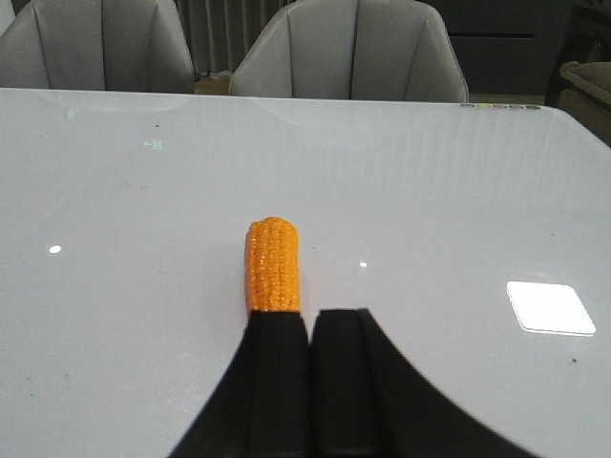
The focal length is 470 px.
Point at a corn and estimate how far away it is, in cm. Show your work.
Pixel: (272, 240)
Opposite edges: (245, 264), (297, 263)
Apparent size = sqrt((297 - 245)^2 + (264 - 263)^2) = 52 px
Physical size: about 4.0 cm
Depth = focal length * physical size / apparent size = 470 * 4.0 / 52 = 36.2 cm
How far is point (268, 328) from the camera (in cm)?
10.5
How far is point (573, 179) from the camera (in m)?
0.58
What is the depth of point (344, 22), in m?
1.01
